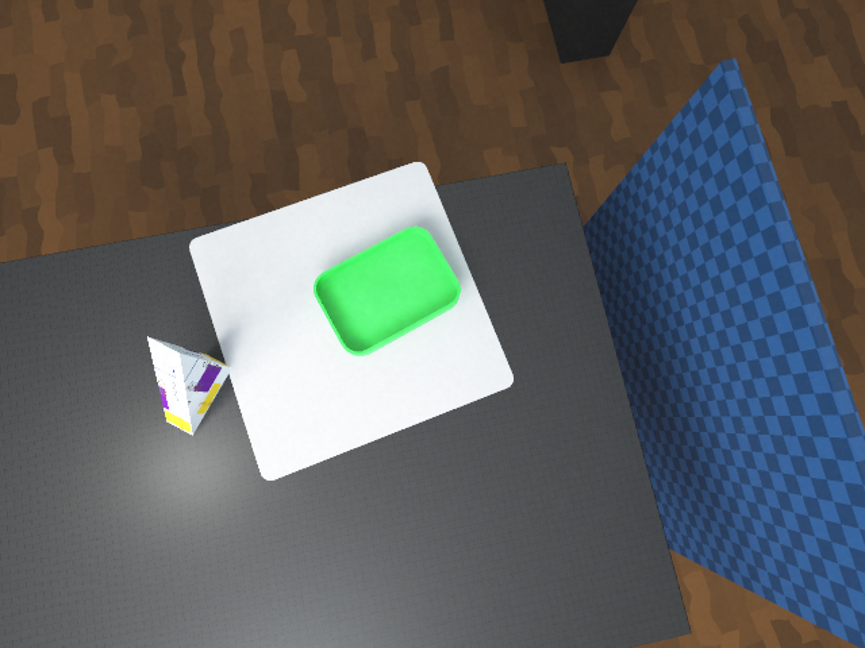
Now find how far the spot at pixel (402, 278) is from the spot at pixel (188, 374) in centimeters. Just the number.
35
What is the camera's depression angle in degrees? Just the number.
79
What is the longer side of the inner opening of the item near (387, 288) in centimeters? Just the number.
20
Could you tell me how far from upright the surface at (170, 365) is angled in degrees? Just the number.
33
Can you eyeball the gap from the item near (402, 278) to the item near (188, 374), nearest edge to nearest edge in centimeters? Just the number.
17
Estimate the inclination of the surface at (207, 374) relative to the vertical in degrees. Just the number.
0
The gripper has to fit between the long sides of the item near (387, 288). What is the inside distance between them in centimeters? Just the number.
14
